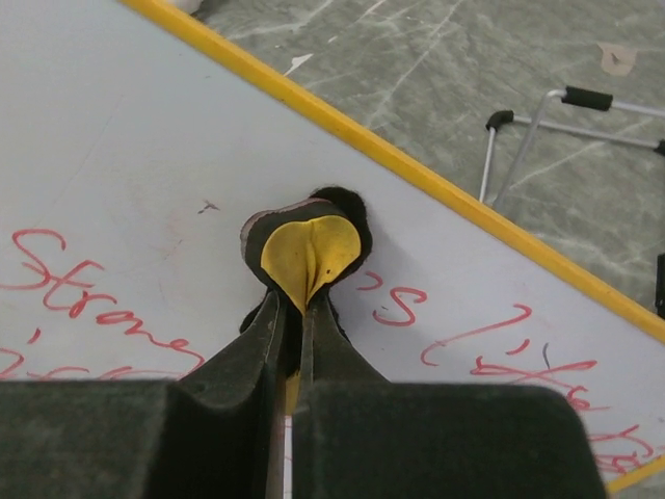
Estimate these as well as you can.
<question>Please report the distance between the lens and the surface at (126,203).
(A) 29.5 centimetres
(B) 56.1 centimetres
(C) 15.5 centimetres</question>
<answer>C</answer>
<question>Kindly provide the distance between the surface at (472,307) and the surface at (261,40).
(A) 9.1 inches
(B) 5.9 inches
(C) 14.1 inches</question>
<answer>C</answer>
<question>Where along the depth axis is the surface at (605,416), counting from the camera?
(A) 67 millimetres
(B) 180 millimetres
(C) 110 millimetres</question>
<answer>B</answer>
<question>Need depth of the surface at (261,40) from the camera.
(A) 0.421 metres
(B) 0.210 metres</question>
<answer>A</answer>
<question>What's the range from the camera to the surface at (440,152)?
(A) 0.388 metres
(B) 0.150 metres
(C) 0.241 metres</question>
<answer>A</answer>
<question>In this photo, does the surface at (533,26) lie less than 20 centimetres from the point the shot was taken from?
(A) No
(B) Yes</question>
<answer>A</answer>
